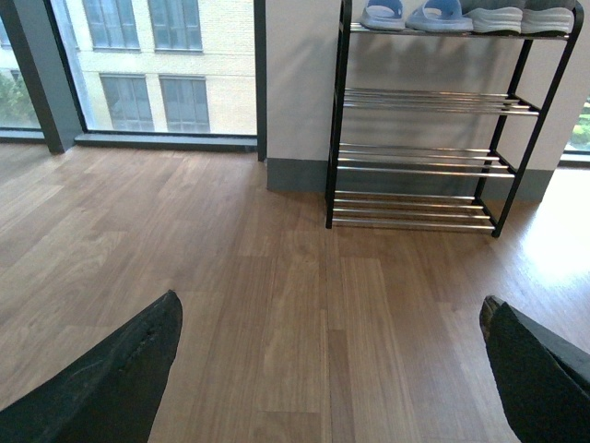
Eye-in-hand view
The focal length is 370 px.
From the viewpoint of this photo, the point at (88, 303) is 79.4 centimeters away.
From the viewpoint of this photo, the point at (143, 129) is 154.8 centimeters away.
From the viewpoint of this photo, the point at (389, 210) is 113.6 centimeters away.
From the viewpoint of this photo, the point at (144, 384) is 8.0 centimeters away.
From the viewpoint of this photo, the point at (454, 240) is 102.3 centimeters away.
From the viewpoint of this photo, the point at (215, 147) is 153.4 centimeters away.
